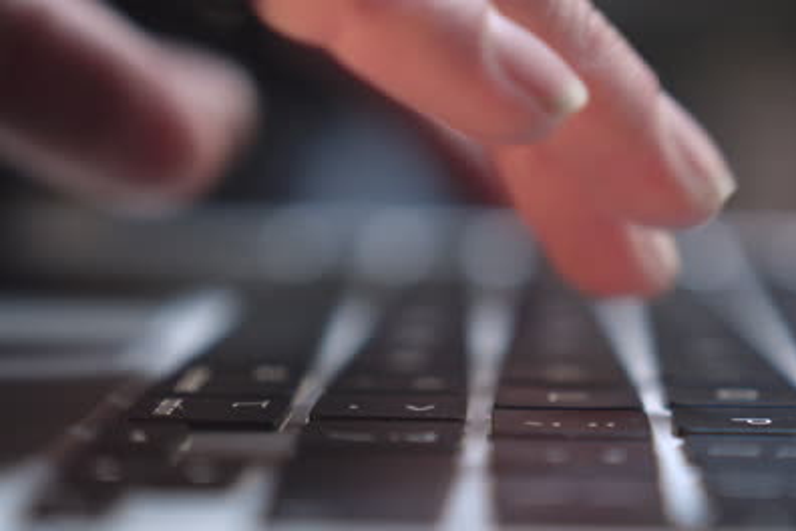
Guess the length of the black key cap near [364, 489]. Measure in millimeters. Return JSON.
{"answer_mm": 15}
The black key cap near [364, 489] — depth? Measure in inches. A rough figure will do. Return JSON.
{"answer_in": 4}
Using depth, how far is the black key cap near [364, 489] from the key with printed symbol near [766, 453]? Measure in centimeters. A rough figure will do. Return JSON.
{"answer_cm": 4}
